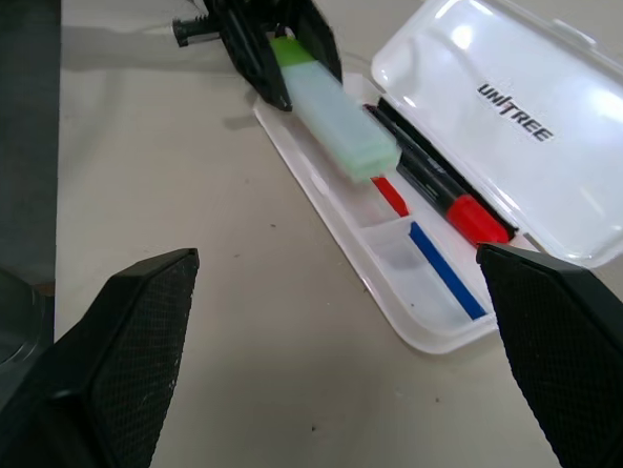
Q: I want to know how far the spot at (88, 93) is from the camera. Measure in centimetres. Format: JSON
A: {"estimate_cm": 28}
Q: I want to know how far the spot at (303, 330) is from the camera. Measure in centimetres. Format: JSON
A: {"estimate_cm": 19}
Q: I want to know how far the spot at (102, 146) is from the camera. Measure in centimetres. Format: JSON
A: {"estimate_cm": 25}
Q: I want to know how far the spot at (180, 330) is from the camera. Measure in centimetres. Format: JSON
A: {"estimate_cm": 9}
